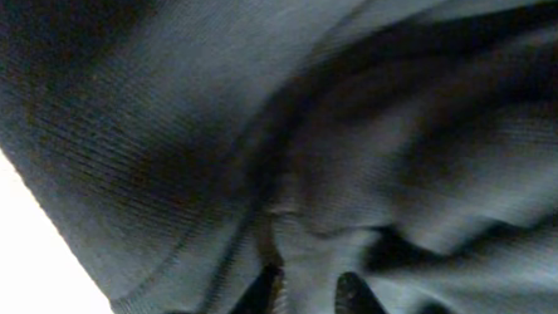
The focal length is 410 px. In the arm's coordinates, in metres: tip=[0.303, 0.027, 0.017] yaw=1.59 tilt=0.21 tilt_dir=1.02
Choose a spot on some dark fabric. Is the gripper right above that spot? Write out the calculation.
Dark fabric: at (410, 86)
Spot straight below the gripper: (300, 245)
Error right in the image ≈ 0.028 m
Error up in the image ≈ 0.039 m
Image right, in the arm's axes = (cos(yaw), sin(yaw)) = (cos(1.59), sin(1.59)) = (-0.019, 1.000)
Image up, in the arm's axes = (-sin(yaw), cos(yaw)) = (-1.000, -0.019)
Move = error right · image right + error up · image up = 0.028 · (-0.019, 1.000) + 0.039 · (-1.000, -0.019) = (-0.040, 0.027) m
Target = tip + move = (0.303, 0.027) + (-0.040, 0.027) = (0.263, 0.054) m
Length of the move = √((-0.040)² + 0.027²) = 0.048 m
Lined up (within 0.02 m)? 0.048 ≥ 0.02, so no
